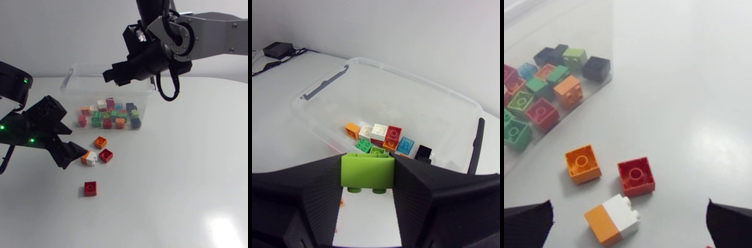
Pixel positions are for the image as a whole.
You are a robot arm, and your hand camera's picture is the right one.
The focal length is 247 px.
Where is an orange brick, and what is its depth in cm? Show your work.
Position in the image: (581, 163)
Endpoints: (576, 148), (587, 182)
Size in pixels = sqrt((587 - 576)^2 + (182 - 148)^2) = 36 px
Actual size ≈ 3.9 cm
Distance = focal length * actual size / size in pixels = 247 * 3.9 / 36 = 26.8 cm
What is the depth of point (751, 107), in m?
0.306
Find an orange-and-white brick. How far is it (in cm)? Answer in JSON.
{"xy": [612, 221], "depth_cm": 20.9}
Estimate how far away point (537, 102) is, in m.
0.261
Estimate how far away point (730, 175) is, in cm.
25.5
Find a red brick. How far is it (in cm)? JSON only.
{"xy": [636, 174], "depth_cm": 25.0}
